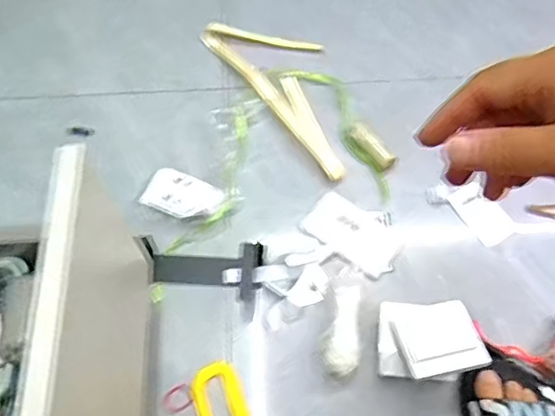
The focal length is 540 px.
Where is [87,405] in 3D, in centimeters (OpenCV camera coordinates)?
(-19.9, 20.6, 56.4)

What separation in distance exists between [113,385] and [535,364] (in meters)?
0.525

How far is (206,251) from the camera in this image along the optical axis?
772 millimetres

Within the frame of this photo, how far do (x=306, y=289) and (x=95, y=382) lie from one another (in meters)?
0.295

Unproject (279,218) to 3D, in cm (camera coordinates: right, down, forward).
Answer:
(0.3, 1.5, 80.7)

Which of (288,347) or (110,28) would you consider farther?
(110,28)

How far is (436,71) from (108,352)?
0.738 metres

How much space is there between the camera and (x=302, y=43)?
0.967m

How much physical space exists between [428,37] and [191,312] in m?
0.685

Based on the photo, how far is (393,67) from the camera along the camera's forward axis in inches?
39.54

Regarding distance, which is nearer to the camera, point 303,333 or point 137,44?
point 303,333

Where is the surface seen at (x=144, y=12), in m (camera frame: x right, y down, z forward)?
(-0.264, -0.389, 1.072)

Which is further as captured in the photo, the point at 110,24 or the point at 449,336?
the point at 110,24

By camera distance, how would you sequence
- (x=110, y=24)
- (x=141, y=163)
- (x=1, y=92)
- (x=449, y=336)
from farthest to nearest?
1. (x=110, y=24)
2. (x=1, y=92)
3. (x=141, y=163)
4. (x=449, y=336)

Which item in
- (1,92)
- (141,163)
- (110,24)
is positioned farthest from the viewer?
(110,24)

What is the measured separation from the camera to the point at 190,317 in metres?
0.732

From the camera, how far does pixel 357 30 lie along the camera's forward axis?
1028 mm

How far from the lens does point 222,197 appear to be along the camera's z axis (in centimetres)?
78.3

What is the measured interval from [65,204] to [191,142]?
47.1cm

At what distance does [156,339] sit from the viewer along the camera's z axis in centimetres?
71.9

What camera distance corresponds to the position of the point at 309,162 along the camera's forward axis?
84.6cm

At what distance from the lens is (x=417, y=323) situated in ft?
2.222

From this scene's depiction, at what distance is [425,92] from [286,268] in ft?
1.309
